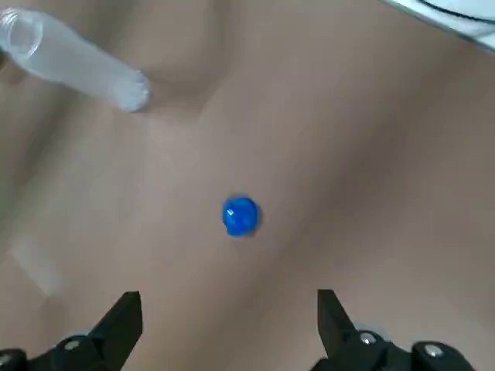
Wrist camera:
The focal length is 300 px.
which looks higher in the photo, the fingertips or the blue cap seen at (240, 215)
The blue cap seen at (240, 215)
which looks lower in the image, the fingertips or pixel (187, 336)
Pixel (187, 336)
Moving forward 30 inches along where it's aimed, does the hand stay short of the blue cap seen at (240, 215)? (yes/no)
No
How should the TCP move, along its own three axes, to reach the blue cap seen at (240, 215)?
Left 0.2 inches, then down 1.2 inches, then forward 13.3 inches
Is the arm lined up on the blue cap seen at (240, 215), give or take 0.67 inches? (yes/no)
No
